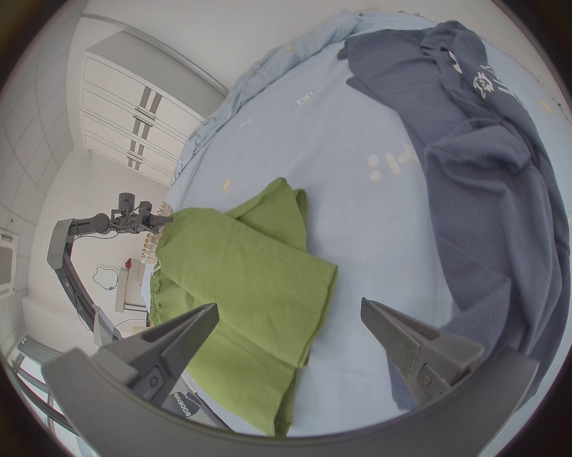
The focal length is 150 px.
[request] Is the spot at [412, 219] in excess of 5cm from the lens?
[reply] yes
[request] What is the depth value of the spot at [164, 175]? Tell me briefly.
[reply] 180cm from the camera.
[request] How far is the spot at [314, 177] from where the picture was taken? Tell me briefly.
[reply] It's 17cm away.
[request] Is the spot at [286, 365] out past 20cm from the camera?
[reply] no
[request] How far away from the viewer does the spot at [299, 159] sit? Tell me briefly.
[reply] Its depth is about 19cm.
